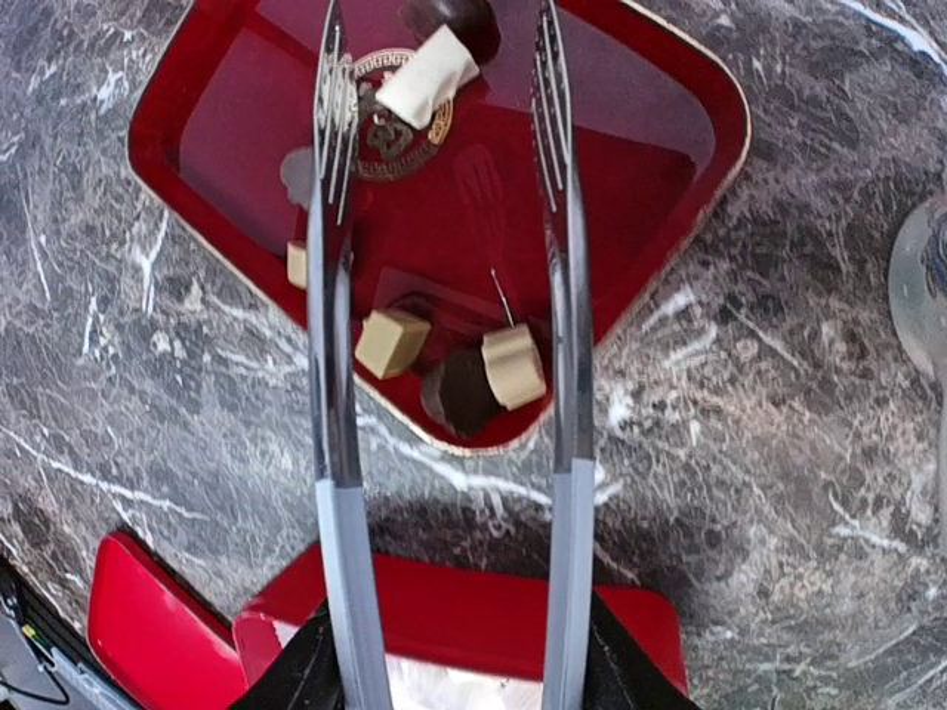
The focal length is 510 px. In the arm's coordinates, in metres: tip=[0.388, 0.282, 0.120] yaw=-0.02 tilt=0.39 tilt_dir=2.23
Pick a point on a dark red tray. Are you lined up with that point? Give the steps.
Dark red tray: at (662, 117)
Spot straight below the gripper: (528, 451)
Gap right in the picture ≈ 0.049 m
Gap up in the picture ≈ 0.126 m
Picture right, in the arm's axes = (cos(yaw), sin(yaw)) = (cos(-0.02), sin(-0.02)) = (1.000, -0.020)
Picture up, in the arm's axes = (-sin(yaw), cos(yaw)) = (0.020, 1.000)
Move = gap right * picture right + gap up * picture up = 0.049 * (1.000, -0.020) + 0.126 * (0.020, 1.000) = (0.052, 0.125) m
New position = tip + move = (0.388, 0.282) + (0.052, 0.125) = (0.440, 0.407) m
Distance to move = sqrt(0.052^2 + 0.125^2) = 0.135 m
Lined up (within 0.02 m)? 0.135 >= 0.02, so no
